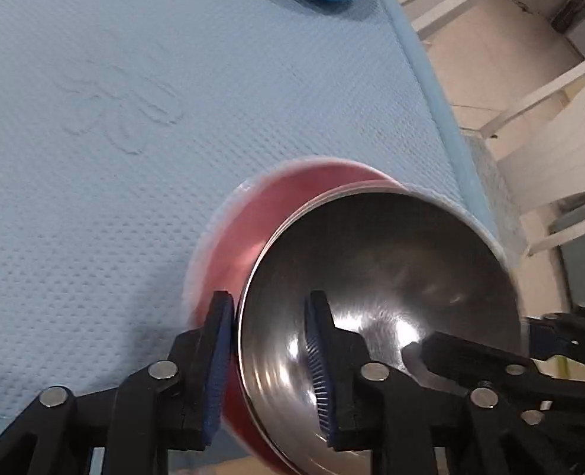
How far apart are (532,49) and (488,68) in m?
1.344

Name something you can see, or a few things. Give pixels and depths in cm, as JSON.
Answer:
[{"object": "blue mat", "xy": [62, 80], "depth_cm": 19.4}, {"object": "pink bowl", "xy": [228, 240], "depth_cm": 12.6}, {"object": "steel-lined red bowl", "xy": [388, 275], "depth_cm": 15.3}]

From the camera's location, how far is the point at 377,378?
0.257ft

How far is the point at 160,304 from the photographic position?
0.186m

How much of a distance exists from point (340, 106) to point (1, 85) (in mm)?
257

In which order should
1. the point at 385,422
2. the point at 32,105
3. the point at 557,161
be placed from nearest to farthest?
the point at 385,422 < the point at 32,105 < the point at 557,161

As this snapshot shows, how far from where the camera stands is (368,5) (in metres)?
0.332

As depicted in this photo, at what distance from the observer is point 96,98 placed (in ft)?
0.659

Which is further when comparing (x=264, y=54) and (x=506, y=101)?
(x=506, y=101)

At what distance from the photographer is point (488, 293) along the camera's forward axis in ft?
0.465

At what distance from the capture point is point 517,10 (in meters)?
2.782

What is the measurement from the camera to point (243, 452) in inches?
7.07

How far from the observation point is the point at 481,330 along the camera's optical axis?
0.143m

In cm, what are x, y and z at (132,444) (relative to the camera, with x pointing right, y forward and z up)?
(-2.9, 5.6, -4.0)

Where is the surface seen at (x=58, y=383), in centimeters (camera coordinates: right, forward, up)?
(-12.1, 15.2, -8.0)

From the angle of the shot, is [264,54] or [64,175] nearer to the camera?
[64,175]

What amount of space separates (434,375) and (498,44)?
293.9cm

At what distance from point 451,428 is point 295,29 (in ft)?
1.013
